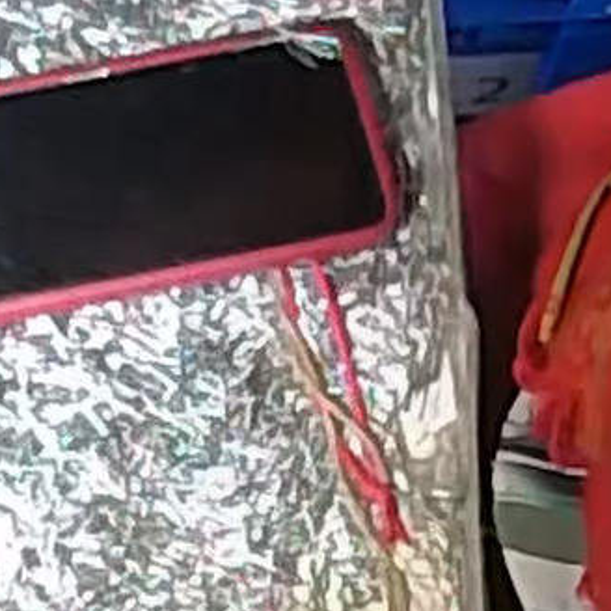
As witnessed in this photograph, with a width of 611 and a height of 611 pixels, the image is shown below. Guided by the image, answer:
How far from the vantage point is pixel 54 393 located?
0.43m

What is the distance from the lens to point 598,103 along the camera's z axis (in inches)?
20.71

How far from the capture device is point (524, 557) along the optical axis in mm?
382

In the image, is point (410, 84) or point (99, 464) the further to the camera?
point (410, 84)

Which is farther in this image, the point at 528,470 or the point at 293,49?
the point at 293,49

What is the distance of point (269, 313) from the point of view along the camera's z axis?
1.478 ft

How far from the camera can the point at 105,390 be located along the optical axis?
1.420 ft

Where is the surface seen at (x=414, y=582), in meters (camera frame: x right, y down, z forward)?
(0.032, 0.081, 0.425)

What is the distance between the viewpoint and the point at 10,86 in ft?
1.50

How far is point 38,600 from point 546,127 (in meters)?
0.25

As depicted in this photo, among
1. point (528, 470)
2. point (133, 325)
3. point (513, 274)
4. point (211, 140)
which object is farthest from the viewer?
point (211, 140)

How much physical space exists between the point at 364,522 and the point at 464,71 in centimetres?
70.7

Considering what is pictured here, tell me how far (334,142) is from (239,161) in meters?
0.04

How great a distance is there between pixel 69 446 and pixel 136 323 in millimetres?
45

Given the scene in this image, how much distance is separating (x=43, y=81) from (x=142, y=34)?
39 millimetres

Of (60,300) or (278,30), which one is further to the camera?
(278,30)

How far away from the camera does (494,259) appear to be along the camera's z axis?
497mm

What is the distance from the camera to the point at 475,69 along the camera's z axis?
108.0 centimetres

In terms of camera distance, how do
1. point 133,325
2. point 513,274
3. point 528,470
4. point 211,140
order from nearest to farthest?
point 528,470, point 133,325, point 513,274, point 211,140

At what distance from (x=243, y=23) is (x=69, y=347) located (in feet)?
0.41

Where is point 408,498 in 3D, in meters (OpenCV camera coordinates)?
(0.031, 0.057, 0.431)

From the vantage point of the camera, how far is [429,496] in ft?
1.41

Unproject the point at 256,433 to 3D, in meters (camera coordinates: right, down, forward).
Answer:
(-0.015, 0.038, 0.436)
